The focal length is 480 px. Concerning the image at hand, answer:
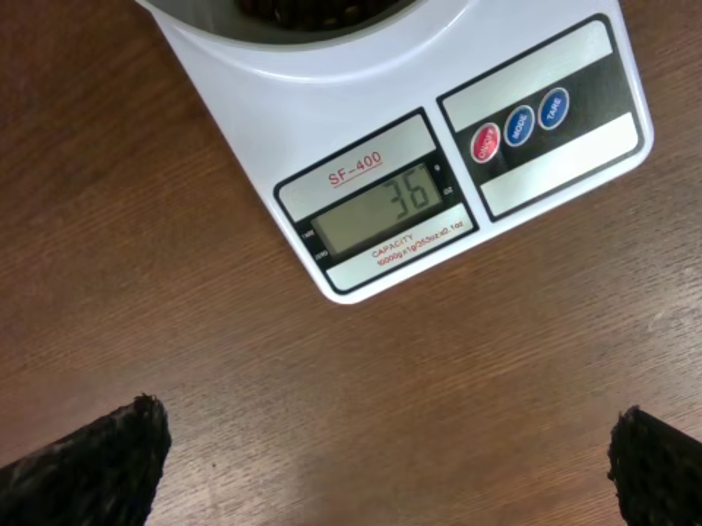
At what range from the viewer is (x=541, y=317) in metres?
0.220

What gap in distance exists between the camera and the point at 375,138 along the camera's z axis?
0.185 meters

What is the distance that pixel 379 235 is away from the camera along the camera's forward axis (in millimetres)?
200

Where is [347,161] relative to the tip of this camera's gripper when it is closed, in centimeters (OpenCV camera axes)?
(-1.0, -7.4, 9.4)

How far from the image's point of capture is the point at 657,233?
203 millimetres

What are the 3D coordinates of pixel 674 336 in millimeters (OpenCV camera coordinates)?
(158, 36, 215)

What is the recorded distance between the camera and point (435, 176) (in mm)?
189

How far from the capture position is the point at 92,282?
0.240 metres

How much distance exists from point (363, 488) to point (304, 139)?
186 mm

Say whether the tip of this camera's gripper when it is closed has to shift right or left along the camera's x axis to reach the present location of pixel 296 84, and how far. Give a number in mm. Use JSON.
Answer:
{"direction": "left", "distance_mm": 29}

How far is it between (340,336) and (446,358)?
0.054 metres

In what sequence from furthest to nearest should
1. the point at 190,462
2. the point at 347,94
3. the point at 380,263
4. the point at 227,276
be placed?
the point at 190,462 → the point at 227,276 → the point at 380,263 → the point at 347,94

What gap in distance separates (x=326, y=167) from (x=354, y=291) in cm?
5.5

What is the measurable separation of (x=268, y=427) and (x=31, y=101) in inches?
7.31

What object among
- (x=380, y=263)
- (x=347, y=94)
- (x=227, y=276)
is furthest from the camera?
(x=227, y=276)

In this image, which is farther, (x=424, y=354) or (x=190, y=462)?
(x=190, y=462)

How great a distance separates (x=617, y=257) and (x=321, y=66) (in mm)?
155

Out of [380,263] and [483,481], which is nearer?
[380,263]

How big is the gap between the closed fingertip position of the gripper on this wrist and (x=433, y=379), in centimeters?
14.6

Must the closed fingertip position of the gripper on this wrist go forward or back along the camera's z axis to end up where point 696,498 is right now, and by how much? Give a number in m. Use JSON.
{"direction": "back", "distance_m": 0.026}

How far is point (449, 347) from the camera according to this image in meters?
0.230

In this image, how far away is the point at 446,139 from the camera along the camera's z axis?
0.603 feet

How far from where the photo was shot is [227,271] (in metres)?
0.231

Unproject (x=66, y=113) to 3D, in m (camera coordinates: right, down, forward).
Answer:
(-0.123, -0.065, 0.219)

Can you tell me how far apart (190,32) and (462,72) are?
0.322 ft

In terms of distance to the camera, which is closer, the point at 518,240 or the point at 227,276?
the point at 518,240

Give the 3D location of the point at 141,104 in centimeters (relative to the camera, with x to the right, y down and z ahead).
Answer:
(-9.0, -6.9, 21.4)
